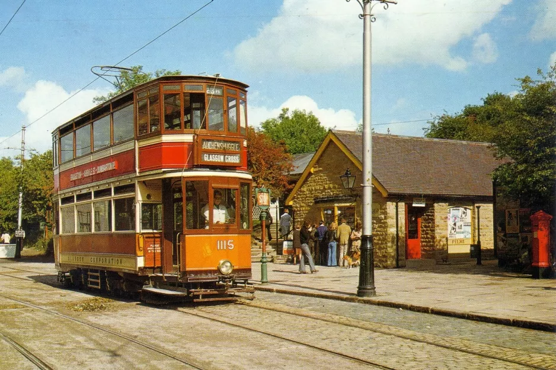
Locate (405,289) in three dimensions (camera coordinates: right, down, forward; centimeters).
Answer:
(309, 255, 1585)

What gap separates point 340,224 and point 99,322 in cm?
1620

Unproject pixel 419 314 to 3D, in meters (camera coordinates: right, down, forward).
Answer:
(2.67, 2.43, 12.30)

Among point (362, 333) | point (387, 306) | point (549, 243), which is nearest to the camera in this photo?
point (362, 333)

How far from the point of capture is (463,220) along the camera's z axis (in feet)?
86.9

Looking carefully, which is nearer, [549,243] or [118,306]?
[118,306]

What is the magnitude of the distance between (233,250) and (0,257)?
36.6m

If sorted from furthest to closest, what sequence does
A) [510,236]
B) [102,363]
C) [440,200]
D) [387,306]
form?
[440,200] > [510,236] > [387,306] > [102,363]

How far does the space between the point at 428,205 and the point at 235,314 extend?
14.8 metres

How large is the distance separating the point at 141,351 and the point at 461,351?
419cm

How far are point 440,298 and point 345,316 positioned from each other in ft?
9.24

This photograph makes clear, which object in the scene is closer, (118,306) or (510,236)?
(118,306)

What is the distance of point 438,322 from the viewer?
1116 centimetres

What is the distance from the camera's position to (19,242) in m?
44.5

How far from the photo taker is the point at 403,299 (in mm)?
13820

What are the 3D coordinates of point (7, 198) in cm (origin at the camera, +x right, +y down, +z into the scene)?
(-2305, 116, 5562)

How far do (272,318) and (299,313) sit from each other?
0.82 metres

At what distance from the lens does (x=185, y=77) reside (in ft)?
45.9

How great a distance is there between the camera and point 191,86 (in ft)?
46.1

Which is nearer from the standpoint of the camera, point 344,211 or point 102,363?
point 102,363

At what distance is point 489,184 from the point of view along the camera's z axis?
27562 mm

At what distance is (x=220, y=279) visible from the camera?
13.5 metres

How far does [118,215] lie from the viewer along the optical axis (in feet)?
51.1
